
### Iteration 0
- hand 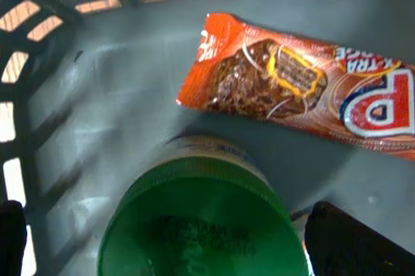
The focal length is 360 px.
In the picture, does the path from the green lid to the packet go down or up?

up


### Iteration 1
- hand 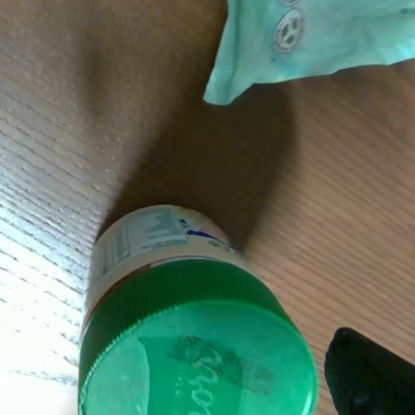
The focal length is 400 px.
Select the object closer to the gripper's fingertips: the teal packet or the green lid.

green lid

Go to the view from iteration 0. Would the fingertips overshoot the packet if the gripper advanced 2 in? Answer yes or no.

no

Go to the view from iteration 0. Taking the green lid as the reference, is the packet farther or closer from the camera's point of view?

farther

